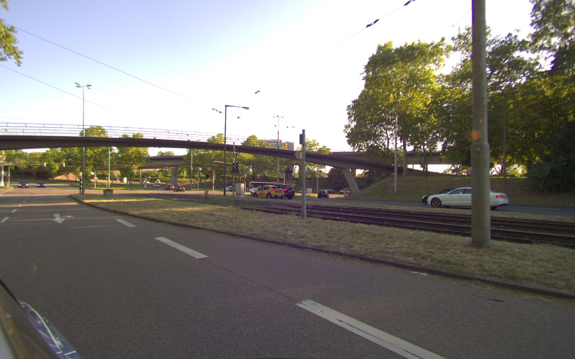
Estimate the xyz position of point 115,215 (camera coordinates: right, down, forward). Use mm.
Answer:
(-7920, 1697, 14117)

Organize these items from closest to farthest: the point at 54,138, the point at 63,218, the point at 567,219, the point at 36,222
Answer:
the point at 567,219, the point at 36,222, the point at 63,218, the point at 54,138

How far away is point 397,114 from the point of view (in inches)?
1871

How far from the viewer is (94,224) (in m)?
10.9

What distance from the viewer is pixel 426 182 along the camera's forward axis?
3773 centimetres

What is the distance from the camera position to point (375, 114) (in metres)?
40.8

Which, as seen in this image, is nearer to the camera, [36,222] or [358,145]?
[36,222]

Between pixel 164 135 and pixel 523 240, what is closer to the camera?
pixel 523 240

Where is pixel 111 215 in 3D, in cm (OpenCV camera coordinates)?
(-816, 172, 1419)

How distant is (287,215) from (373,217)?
3.52 metres

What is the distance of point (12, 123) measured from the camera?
2993cm

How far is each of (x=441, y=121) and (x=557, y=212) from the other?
26.3 meters

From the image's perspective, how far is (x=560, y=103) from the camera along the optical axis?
39.7 metres

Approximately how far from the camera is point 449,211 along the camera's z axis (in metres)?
13.7

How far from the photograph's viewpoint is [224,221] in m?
9.98

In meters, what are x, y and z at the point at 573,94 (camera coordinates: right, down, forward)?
(23.76, -6.71, 24.44)

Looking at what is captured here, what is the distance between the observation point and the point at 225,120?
1298 inches

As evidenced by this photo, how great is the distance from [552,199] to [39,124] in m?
48.7

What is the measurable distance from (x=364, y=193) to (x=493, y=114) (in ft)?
60.6

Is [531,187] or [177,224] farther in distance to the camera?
[531,187]

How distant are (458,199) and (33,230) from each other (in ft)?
71.5

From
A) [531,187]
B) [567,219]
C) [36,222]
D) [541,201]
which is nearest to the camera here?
[567,219]

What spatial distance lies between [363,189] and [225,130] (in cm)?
2631
